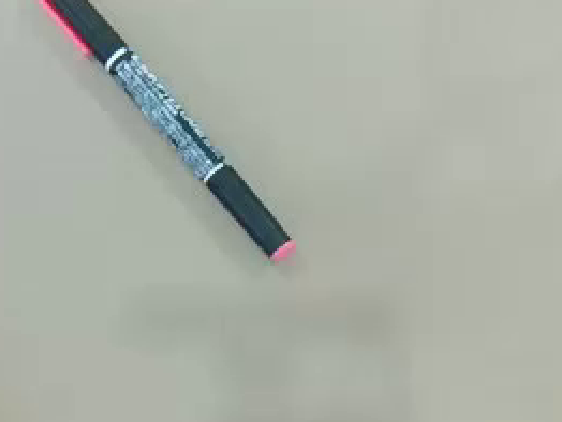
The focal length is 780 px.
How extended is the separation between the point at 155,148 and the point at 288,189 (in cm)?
4.6

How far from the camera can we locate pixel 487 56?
266 millimetres

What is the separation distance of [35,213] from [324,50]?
113 millimetres

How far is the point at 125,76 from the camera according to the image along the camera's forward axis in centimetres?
25.4

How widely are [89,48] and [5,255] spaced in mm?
77

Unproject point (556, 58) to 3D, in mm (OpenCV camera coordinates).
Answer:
(100, -55, 267)

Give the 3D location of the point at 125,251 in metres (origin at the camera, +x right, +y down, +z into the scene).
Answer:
(-0.050, 0.013, 0.250)

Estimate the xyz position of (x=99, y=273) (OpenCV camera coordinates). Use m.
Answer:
(-0.059, 0.020, 0.249)

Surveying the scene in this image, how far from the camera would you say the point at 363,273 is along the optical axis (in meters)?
0.25

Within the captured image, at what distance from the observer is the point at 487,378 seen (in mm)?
243

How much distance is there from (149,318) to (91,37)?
0.320 feet

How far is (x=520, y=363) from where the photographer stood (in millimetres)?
244

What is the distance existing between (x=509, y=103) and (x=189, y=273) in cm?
12.4

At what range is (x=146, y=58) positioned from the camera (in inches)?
10.42

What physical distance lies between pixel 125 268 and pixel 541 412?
0.475 feet

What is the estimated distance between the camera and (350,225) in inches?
9.96

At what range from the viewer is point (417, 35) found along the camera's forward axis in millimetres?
267

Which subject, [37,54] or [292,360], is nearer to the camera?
[292,360]

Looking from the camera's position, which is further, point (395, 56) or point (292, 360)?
point (395, 56)

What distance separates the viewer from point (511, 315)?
0.812 feet
